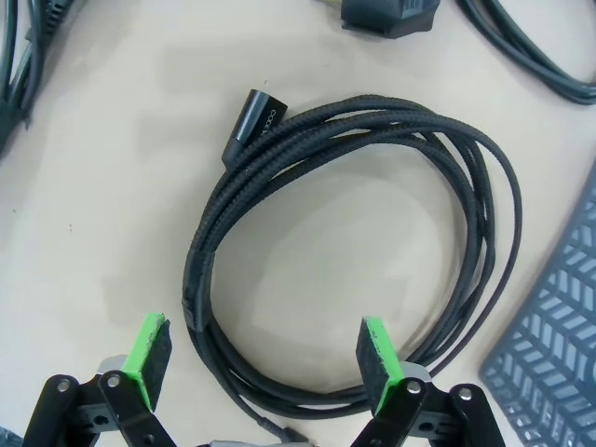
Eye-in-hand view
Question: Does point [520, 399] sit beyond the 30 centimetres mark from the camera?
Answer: no

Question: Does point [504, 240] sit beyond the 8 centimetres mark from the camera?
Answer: yes

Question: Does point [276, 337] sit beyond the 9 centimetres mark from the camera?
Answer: yes

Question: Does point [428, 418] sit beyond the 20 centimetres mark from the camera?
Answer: no

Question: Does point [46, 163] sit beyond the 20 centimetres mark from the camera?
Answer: no

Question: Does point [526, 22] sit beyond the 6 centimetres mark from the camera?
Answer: yes

